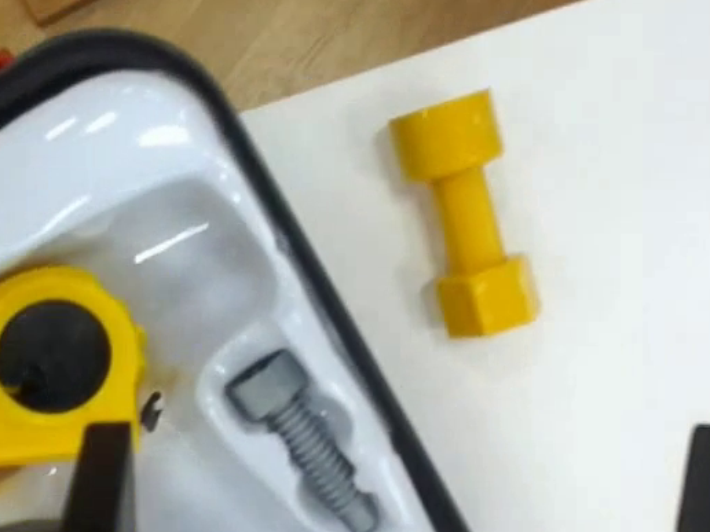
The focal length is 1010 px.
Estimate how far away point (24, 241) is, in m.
0.247
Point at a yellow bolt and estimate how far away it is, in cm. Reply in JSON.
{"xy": [447, 135], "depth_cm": 27.7}
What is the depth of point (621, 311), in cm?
31.1
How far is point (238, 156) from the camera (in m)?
0.253
